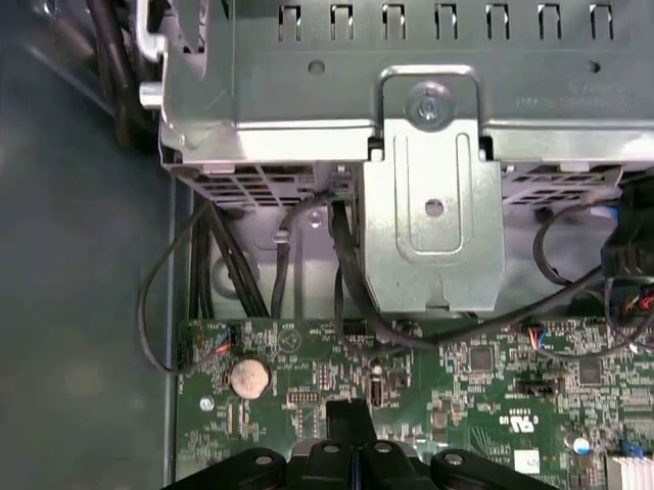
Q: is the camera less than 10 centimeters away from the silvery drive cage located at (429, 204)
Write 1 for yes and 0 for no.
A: 0
